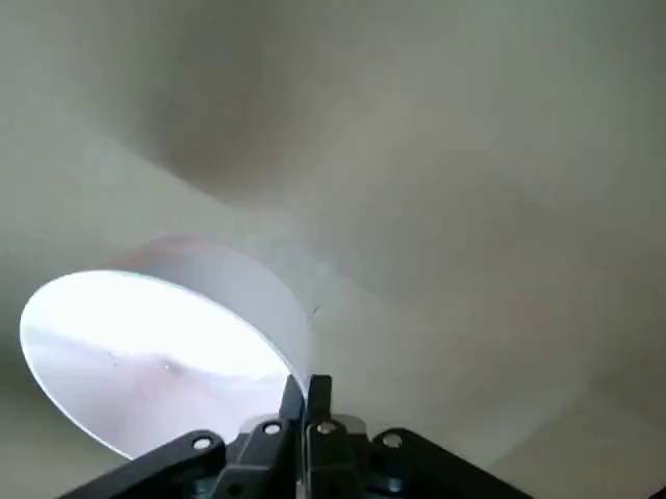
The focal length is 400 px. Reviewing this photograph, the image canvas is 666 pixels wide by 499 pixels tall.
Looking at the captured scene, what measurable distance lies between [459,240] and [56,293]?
0.879 feet

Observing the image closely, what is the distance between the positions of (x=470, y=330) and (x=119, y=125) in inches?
12.65

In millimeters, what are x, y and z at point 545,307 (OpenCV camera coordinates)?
(192, 51, 364)

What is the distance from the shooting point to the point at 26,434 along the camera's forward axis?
36.2cm

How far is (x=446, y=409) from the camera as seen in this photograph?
0.42 metres

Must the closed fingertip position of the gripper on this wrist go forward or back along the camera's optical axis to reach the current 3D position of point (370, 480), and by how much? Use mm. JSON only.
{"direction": "back", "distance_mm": 56}

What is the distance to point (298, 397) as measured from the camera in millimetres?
128

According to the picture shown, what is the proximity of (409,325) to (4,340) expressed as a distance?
32.6 centimetres

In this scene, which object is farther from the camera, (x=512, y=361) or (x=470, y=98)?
(x=512, y=361)

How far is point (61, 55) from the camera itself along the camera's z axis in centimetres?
22.4

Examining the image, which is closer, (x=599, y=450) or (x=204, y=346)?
(x=204, y=346)

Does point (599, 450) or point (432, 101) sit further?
point (599, 450)

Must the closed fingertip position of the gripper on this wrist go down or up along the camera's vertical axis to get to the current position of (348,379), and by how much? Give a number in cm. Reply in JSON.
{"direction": "down", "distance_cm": 6.7}

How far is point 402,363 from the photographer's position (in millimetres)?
378

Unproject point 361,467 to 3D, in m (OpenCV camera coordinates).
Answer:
(0.007, 0.052, 0.096)

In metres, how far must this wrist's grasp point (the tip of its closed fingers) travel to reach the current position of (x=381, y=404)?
0.27

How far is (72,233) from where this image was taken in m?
0.28

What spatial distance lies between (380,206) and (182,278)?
0.643 feet

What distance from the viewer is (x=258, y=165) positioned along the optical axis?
0.27 metres

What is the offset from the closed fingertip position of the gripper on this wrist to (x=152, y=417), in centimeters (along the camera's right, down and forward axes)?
(-7.2, 1.9, 2.2)

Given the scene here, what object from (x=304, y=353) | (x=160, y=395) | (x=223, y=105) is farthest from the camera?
(x=223, y=105)

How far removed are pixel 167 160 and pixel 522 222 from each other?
0.27 metres

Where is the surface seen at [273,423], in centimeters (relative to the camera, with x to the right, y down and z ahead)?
(-1.7, 4.7, 10.9)

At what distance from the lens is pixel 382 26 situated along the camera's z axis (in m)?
0.24

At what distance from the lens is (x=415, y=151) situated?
27.8cm

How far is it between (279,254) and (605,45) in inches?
10.25

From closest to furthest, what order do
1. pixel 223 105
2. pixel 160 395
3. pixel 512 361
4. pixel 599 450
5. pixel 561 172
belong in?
pixel 160 395 < pixel 223 105 < pixel 561 172 < pixel 512 361 < pixel 599 450
